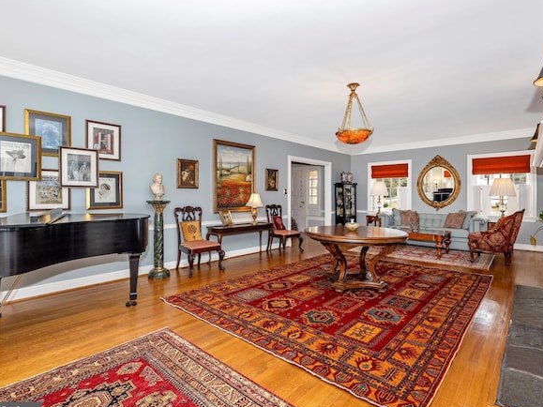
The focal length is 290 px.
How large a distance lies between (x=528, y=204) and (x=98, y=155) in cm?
863

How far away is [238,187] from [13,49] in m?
3.79

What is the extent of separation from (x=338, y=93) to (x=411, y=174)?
491cm

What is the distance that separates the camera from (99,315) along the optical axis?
297cm

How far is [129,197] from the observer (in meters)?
4.37

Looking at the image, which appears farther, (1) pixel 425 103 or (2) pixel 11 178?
(1) pixel 425 103

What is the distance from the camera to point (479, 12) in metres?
2.41

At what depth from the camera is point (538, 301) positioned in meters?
3.33

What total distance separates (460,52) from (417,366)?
3057 mm

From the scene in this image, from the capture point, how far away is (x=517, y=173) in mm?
6772

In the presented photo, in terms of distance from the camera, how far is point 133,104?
173 inches

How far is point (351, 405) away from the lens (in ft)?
5.66

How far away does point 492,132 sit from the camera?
6.83 m

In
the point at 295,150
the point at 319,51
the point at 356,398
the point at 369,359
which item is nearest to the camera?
the point at 356,398

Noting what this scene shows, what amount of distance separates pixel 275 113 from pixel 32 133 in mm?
3557

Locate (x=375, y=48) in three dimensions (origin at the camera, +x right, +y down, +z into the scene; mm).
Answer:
(1065, -1591, 2982)

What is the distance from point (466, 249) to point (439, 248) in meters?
0.77

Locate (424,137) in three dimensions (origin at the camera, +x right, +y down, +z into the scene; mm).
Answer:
(3835, -1662, 7342)

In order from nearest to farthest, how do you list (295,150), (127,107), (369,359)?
(369,359), (127,107), (295,150)

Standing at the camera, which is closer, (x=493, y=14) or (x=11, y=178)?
(x=493, y=14)

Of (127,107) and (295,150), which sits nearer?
(127,107)

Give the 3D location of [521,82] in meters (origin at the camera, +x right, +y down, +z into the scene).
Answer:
(3.30, -1.59, 3.87)

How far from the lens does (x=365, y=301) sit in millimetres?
3374
